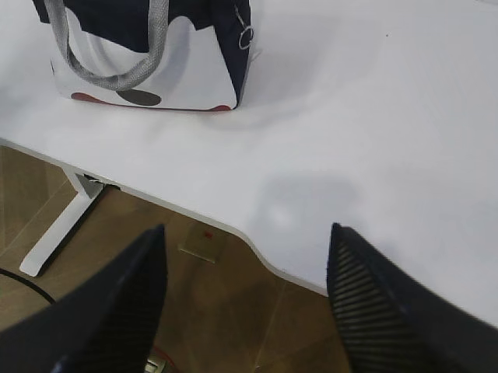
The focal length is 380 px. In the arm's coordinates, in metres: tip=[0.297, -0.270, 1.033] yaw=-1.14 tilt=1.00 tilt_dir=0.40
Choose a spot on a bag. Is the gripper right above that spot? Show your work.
Bag: pixel (156, 58)
Going straight down, the gripper lands at: (228, 356)
Error right in the picture ≈ -0.074 m
Error up in the picture ≈ 0.237 m
Picture right, in the arm's axes = (cos(yaw), sin(yaw)) = (cos(-1.14), sin(-1.14)) = (0.418, -0.909)
Picture up, in the arm's axes = (-sin(yaw), cos(yaw)) = (0.909, 0.418)
Move = error right × picture right + error up × picture up = -0.074 × (0.418, -0.909) + 0.237 × (0.909, 0.418) = (0.185, 0.166) m
Target = tip + move = (0.297, -0.270) + (0.185, 0.166) = (0.482, -0.104) m
Length of the move = √(0.185² + 0.166²) = 0.249 m
Lined up (within 0.02 m)? 0.249 ≥ 0.02, so no
